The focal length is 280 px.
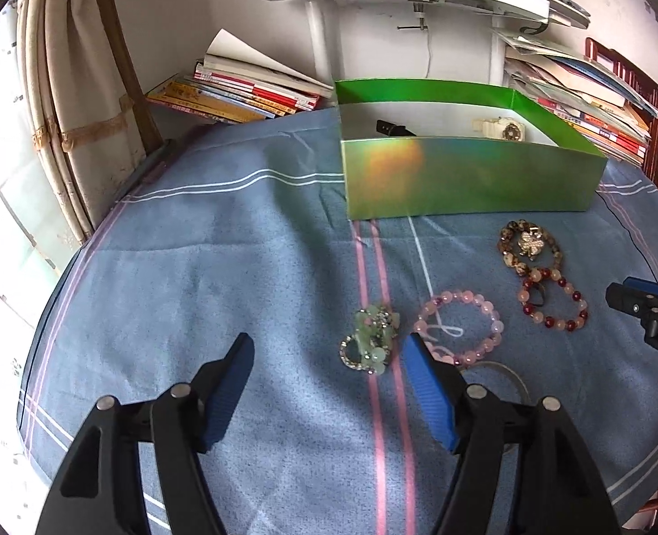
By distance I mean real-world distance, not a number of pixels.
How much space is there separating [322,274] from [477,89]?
1.119 ft

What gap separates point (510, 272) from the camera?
173 millimetres

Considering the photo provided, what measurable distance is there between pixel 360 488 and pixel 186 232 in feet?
0.840

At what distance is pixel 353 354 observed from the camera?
15.2cm

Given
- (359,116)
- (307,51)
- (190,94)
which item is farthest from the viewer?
(307,51)

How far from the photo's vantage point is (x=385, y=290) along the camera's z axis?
0.585ft

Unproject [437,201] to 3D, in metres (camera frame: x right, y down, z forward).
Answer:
(0.087, -0.053, 0.206)

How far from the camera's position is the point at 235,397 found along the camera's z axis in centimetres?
8.7

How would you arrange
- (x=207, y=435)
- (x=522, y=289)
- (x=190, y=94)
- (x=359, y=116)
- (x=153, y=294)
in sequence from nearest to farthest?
1. (x=207, y=435)
2. (x=522, y=289)
3. (x=153, y=294)
4. (x=359, y=116)
5. (x=190, y=94)

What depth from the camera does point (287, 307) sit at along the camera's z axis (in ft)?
0.583

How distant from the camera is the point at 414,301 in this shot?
17.0 cm

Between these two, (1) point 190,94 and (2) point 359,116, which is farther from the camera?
(1) point 190,94

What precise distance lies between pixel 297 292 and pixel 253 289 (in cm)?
3.3

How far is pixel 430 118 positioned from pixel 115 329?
437 millimetres

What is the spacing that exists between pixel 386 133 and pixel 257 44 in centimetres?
36.5

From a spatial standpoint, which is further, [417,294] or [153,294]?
[153,294]

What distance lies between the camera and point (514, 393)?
120 millimetres

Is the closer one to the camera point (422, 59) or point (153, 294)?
point (153, 294)

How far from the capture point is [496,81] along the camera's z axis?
373 millimetres

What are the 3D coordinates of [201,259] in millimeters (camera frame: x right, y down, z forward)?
(-108, -6, 218)

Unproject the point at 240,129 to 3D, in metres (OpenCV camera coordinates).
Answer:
(-0.145, -0.226, 0.396)

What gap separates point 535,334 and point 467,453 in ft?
0.444

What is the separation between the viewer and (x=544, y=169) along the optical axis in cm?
17.0
